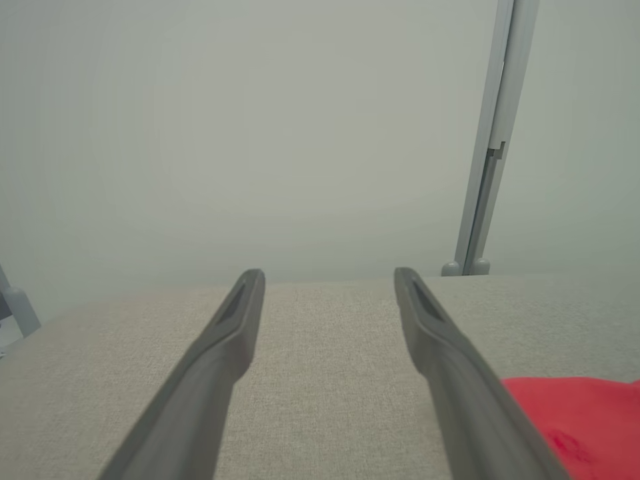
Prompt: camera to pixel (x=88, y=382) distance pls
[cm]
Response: 28.4 cm

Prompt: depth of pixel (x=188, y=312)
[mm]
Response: 378 mm

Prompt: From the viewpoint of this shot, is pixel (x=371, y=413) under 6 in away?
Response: no

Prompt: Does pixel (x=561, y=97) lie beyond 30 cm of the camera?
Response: yes

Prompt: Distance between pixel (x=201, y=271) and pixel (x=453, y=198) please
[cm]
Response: 55.6 cm

